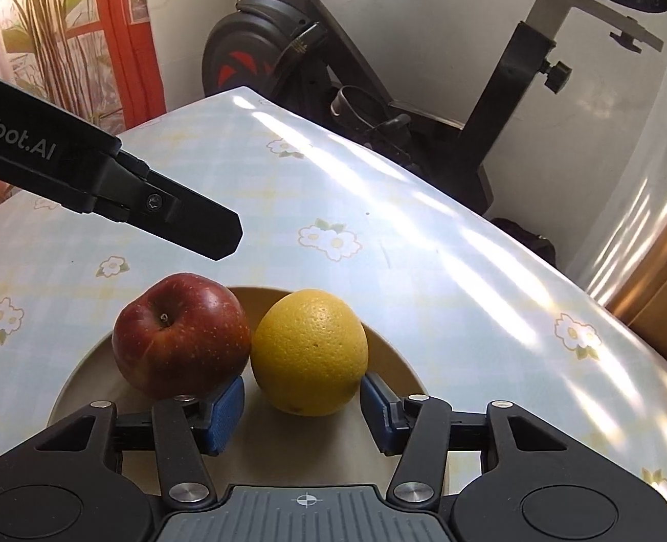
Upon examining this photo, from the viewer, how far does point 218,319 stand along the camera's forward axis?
15.6cm

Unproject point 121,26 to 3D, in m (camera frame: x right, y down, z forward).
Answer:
(-0.388, -0.478, 0.536)

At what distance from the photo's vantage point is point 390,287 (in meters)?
0.255

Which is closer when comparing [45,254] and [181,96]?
[45,254]

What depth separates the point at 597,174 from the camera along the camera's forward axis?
730mm

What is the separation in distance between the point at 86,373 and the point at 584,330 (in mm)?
331

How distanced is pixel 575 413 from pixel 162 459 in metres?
0.238

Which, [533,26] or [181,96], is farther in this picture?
[181,96]

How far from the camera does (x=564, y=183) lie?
805 mm

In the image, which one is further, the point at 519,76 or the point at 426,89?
the point at 426,89

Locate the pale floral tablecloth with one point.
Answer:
(448, 266)

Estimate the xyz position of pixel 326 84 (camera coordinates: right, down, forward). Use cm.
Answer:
(-1.0, -41.3, 77.3)

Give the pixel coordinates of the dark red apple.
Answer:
[181, 337]

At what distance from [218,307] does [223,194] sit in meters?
0.176

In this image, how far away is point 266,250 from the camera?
27.0 centimetres

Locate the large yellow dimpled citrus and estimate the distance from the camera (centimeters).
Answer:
(310, 352), 13.7 centimeters

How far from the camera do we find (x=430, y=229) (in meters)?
0.299

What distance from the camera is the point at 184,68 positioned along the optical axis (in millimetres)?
986

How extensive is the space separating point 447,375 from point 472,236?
13.2cm

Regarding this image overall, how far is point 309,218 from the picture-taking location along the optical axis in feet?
0.972

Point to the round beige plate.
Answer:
(404,360)
